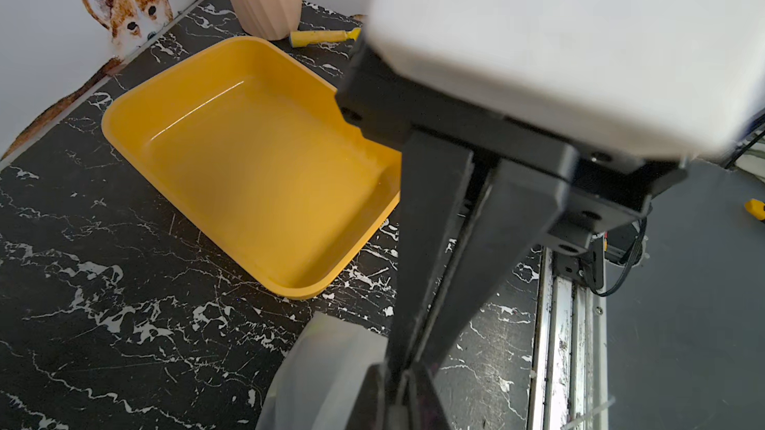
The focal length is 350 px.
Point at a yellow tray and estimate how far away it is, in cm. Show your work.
Location: (233, 132)
Endpoints: (170, 68), (361, 247)
Size in the image = sqrt((361 - 170)**2 + (247 - 68)**2) = 262 px
Actual size ~ 34.3 cm
Distance = focal length * actual size / size in the image = 350 * 34.3 / 262 = 45.8 cm
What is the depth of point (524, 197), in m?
0.092
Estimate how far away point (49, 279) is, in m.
0.380
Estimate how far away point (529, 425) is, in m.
0.392
